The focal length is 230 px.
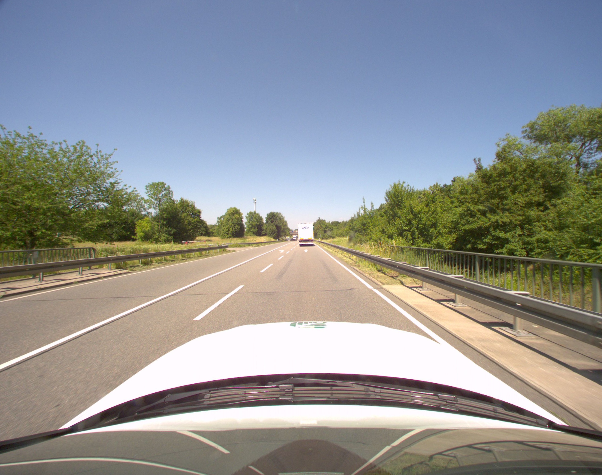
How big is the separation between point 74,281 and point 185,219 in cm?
4181

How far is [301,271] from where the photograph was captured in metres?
9.92

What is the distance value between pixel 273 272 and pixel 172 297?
4.49m

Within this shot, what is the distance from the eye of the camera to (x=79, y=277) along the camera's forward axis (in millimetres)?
8797

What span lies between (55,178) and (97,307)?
1499 cm

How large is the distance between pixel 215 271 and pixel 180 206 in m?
42.8

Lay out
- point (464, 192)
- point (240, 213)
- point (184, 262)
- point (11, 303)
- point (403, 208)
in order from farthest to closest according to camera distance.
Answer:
1. point (240, 213)
2. point (464, 192)
3. point (403, 208)
4. point (184, 262)
5. point (11, 303)

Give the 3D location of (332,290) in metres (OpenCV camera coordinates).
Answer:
(0.76, 1.52, 6.44)

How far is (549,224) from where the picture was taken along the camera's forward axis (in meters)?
13.3

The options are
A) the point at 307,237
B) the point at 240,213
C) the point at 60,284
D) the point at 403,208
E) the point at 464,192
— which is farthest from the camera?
the point at 240,213

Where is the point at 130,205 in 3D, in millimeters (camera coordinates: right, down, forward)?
(-14039, -2466, 18068)

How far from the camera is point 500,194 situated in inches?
618

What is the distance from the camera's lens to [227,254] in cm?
2236

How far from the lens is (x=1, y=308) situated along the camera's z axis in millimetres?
5136

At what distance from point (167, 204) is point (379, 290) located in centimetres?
4244

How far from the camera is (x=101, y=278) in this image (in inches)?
351

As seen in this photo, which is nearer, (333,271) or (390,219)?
(333,271)

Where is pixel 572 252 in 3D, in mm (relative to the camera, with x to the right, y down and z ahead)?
(14281, 891, 12049)

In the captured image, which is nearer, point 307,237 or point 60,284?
point 60,284

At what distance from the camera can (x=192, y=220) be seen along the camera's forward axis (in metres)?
46.8

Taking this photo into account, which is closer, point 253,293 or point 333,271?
point 253,293

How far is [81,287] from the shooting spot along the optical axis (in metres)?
7.34

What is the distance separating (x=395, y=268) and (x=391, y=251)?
3.74m
